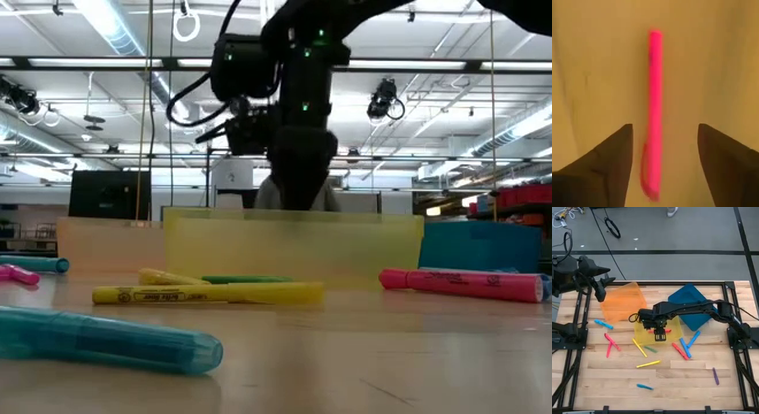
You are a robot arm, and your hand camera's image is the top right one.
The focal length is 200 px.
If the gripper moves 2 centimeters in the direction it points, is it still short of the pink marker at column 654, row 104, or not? yes
